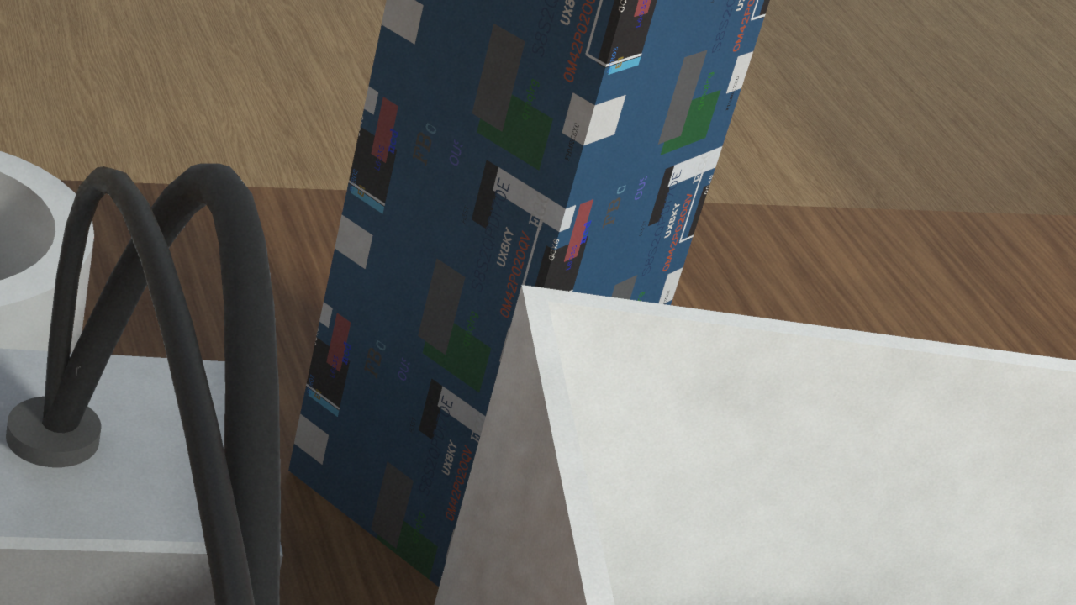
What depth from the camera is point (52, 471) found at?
472 millimetres

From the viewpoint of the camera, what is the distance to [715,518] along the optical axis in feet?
1.693

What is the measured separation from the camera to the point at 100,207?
683mm

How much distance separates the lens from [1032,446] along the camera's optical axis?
51.5cm

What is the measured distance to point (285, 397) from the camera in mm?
613

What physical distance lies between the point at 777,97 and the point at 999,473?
194.5cm

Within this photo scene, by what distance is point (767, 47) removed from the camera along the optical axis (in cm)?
256.3

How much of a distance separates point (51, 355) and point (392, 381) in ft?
0.343

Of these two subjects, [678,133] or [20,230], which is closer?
[678,133]

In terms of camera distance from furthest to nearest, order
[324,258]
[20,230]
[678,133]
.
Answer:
[324,258], [20,230], [678,133]

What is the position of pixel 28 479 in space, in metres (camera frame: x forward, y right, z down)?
(0.468, -0.128, 0.044)

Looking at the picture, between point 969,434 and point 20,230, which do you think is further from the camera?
point 20,230

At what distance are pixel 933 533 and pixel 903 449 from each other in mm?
33

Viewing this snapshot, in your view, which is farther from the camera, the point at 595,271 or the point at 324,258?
the point at 324,258

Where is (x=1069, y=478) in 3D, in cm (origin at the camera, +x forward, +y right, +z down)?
(52.3, 14.9, 4.9)

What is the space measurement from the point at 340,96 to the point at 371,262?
5.370 feet

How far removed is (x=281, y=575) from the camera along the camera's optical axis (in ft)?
1.774

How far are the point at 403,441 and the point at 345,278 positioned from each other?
50mm

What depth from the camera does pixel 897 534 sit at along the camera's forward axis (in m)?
0.527

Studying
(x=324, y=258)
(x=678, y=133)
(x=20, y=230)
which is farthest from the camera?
(x=324, y=258)

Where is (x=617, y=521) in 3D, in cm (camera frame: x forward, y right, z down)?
(51.2, 2.2, 6.0)

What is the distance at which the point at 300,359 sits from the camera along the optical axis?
63.3 centimetres

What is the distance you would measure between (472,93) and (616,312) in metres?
0.069
